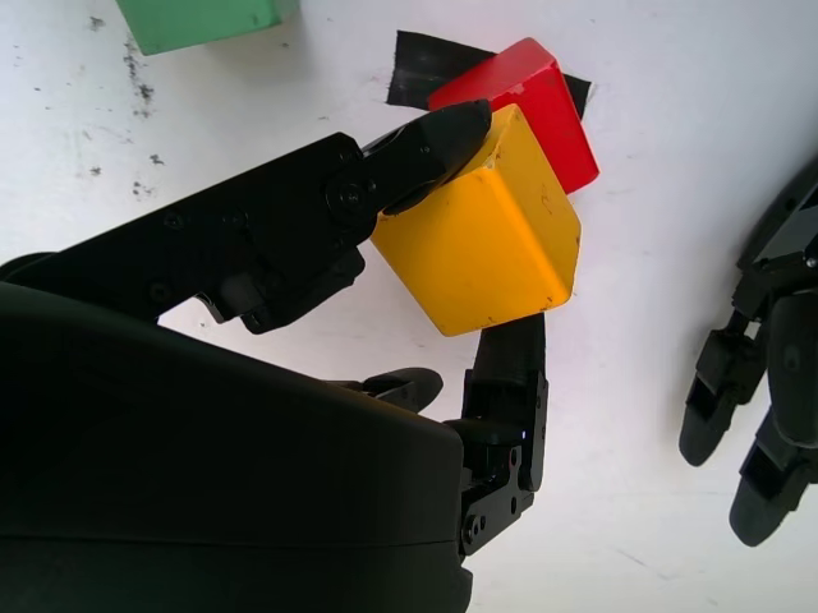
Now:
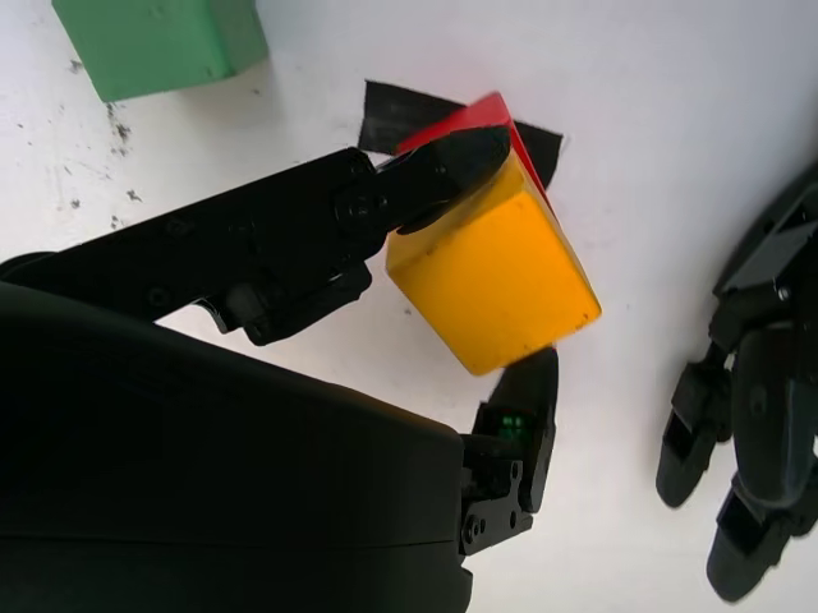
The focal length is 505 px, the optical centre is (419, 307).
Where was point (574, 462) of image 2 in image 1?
[596, 418]
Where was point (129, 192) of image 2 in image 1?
[152, 156]
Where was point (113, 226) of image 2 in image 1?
[135, 193]
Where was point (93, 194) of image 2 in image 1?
[114, 160]
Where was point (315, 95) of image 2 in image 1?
[345, 47]
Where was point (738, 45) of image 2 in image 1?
out of view
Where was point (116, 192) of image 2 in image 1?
[139, 156]
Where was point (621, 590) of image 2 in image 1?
[638, 544]
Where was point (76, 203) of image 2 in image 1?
[96, 170]
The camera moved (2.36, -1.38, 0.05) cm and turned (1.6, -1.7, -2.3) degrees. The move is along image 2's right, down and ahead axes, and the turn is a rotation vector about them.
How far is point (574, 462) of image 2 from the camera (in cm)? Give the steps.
In image 1: (596, 418)
Lens distortion: small
With the camera's turn undone = (596, 418) rotated by (-1.6, 1.7, 2.3) degrees = (609, 442)
Parallax in x = 609 - 574 = 35 px
Pixels from centre = 609 - 419 = 190 px
Depth = (focal length * move right - pixels from centre * move ahead) / parallax = (505 * 2.36 - 190 * 0.05) / 35 = (1191.8 - 9.5) / 35 = 1182.3 / 35 = 33.8 cm
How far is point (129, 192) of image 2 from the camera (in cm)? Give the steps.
In image 1: (152, 156)
Lens distortion: small
With the camera's turn undone = (152, 156) rotated by (-1.6, 1.7, 2.3) degrees = (179, 163)
Parallax in x = 179 - 129 = 50 px
Pixels from centre = 179 - 419 = -240 px
Depth = (focal length * move right - pixels from centre * move ahead) / parallax = (505 * 2.36 - (-240) * 0.05) / 50 = (1191.8 - (-12)) / 50 = 1203.8 / 50 = 24.1 cm
